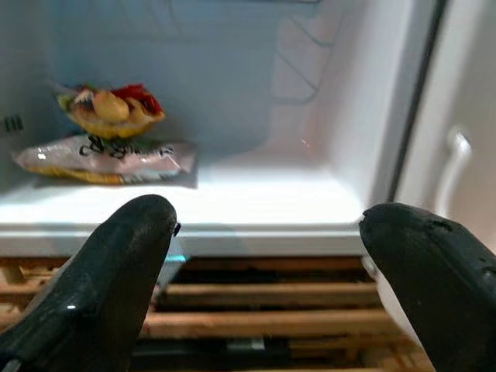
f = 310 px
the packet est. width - 4.8cm
